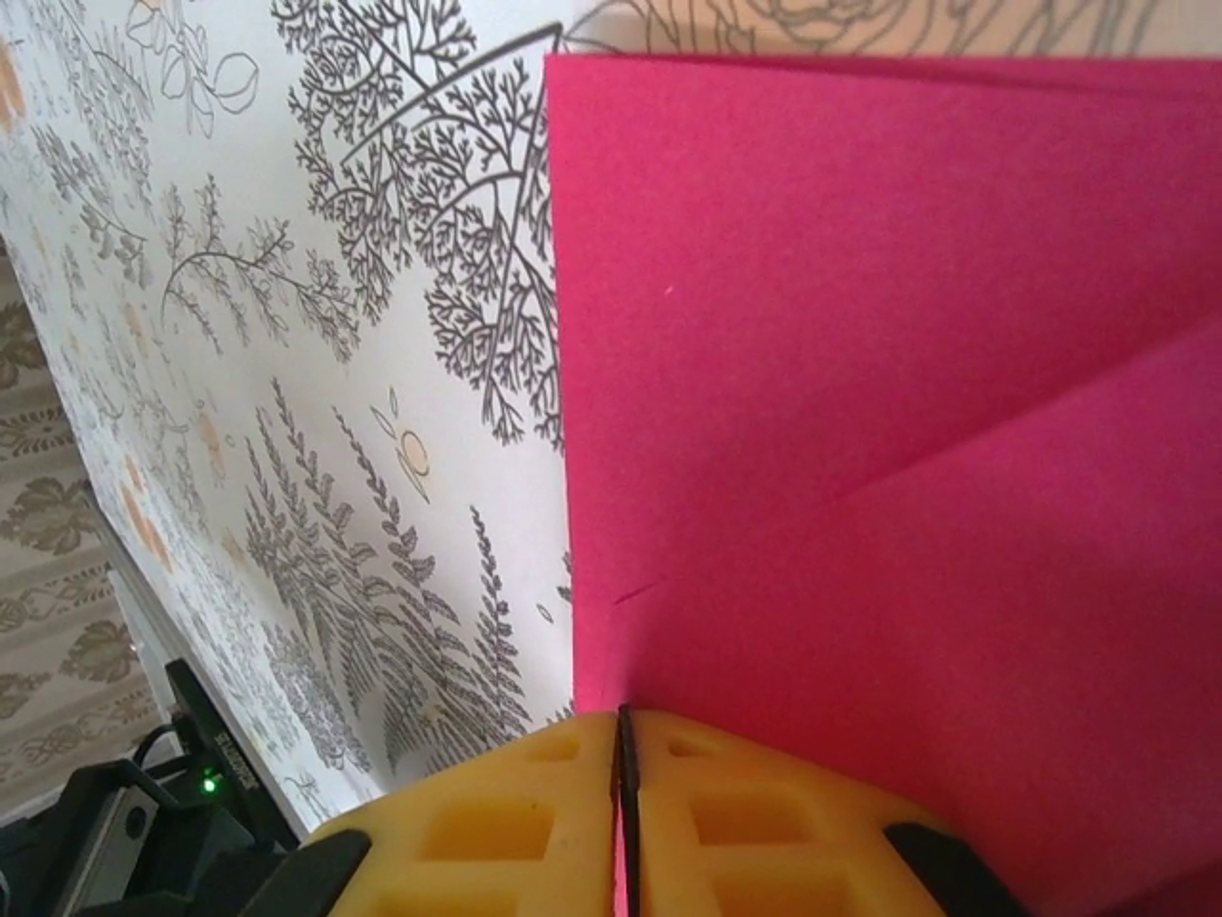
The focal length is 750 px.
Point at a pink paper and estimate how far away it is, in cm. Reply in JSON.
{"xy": [892, 325], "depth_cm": 5.2}
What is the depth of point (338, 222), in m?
0.110
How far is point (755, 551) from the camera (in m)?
0.068
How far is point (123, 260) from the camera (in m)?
0.220
